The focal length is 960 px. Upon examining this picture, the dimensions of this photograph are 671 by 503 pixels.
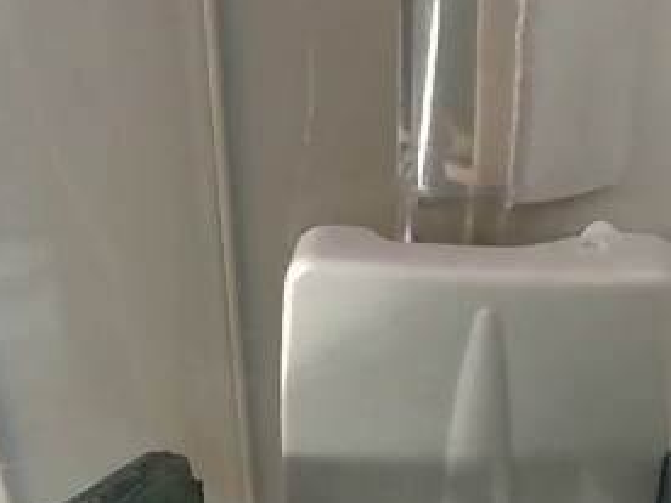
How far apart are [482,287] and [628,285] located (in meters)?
0.018

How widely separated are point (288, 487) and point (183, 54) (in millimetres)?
62

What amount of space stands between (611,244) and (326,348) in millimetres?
40

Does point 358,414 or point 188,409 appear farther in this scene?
point 188,409

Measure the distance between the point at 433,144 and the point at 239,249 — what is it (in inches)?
1.39

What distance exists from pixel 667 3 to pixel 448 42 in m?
0.032

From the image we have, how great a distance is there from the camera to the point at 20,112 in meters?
0.142

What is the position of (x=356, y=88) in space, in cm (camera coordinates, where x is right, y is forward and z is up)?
(0.3, 13.8, 2.3)

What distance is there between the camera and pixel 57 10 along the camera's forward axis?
0.452 feet

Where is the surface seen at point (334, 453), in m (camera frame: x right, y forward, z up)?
(0.000, 0.129, -0.027)

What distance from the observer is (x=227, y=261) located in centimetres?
15.0

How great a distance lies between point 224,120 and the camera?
0.467 feet

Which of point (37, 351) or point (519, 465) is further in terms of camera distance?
point (37, 351)

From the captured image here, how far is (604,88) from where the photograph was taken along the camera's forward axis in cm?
13.2

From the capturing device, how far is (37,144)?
0.144 m

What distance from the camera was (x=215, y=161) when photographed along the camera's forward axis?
5.69 inches

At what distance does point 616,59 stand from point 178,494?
87 millimetres

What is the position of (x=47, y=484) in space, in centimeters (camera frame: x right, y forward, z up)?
(-4.8, 16.5, -4.0)

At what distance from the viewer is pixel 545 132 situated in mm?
131

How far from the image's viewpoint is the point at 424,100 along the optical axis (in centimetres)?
13.2
